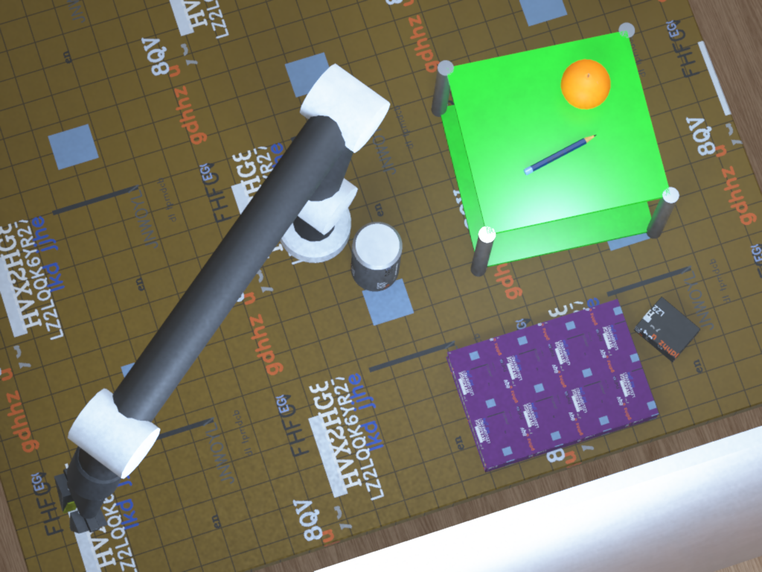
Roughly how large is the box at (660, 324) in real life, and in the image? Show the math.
Actual size ≈ 6.8 cm
Opposite edges: (647, 313), (686, 345)
Size in the image = √((686 - 647)² + (345 - 313)²) = 50 px
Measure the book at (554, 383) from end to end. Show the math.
Actual size ≈ 24.6 cm
Opposite edges: (465, 412), (638, 357)
Size in the image = √((638 - 465)² + (412 - 357)²) = 182 px
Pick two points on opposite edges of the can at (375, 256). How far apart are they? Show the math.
Actual size ≈ 6.4 cm
Opposite edges: (352, 253), (399, 260)
Size in the image = √((399 - 352)² + (260 - 253)²) = 48 px
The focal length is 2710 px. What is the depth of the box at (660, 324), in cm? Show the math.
Depth = focal length · actual size / size in the image = 2710 · 6.8 / 50 = 368.6 cm
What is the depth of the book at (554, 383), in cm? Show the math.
Depth = focal length · actual size / size in the image = 2710 · 24.6 / 182 = 366.3 cm
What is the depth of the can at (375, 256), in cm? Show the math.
Depth = focal length · actual size / size in the image = 2710 · 6.4 / 48 = 361.3 cm
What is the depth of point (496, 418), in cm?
362.5
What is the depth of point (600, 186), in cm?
356.0
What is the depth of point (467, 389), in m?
3.63
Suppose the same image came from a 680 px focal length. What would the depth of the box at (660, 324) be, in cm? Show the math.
Depth = focal length · actual size / size in the image = 680 · 6.8 / 50 = 92.5 cm
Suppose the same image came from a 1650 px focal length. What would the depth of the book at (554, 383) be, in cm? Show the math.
Depth = focal length · actual size / size in the image = 1650 · 24.6 / 182 = 223.0 cm
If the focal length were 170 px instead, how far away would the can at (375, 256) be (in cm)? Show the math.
Depth = focal length · actual size / size in the image = 170 · 6.4 / 48 = 22.7 cm
